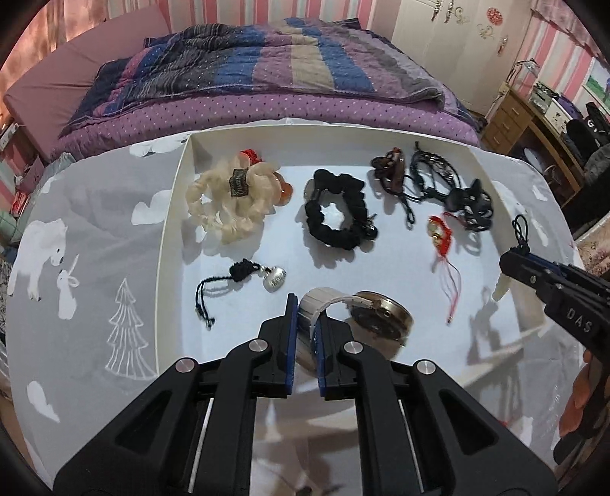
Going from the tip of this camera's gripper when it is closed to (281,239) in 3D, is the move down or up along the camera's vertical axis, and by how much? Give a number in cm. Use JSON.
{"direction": "up", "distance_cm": 3.8}

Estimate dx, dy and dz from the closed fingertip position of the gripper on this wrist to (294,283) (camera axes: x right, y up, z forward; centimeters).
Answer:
(-0.7, 0.6, 3.8)

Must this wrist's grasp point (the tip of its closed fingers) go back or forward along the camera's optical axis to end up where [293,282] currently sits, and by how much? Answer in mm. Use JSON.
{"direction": "forward", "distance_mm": 38}

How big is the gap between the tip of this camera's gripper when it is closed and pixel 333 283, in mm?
46

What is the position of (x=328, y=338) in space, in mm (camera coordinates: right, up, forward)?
(9, -37, 87)

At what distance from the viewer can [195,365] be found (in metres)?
0.07

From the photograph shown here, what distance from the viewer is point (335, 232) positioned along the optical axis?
17.7 centimetres

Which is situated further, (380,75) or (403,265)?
(380,75)

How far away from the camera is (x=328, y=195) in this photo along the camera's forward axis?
207 mm

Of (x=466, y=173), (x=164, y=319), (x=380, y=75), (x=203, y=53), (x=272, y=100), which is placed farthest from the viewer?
(x=203, y=53)

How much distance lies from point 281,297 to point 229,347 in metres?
0.05

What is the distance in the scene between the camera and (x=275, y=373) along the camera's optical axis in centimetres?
6.8

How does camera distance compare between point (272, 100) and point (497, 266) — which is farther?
point (272, 100)

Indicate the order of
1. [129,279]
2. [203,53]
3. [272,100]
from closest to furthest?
[129,279], [272,100], [203,53]

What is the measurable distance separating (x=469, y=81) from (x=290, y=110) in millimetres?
2434

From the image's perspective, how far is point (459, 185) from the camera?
22.7cm

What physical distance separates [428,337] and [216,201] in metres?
0.20

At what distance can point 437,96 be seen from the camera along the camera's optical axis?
2.551ft

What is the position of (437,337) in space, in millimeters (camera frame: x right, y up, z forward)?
(107, -76, 157)

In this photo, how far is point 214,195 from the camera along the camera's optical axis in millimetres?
179

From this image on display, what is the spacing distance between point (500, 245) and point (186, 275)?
318 mm

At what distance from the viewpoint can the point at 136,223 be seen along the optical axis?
17.6cm

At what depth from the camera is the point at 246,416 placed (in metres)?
0.05

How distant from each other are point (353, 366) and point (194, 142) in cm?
22.0

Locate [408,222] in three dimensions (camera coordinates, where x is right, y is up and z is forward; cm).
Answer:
(9.7, 2.0, 20.4)

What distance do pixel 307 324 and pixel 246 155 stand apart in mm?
157

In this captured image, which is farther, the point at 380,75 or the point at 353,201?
the point at 380,75
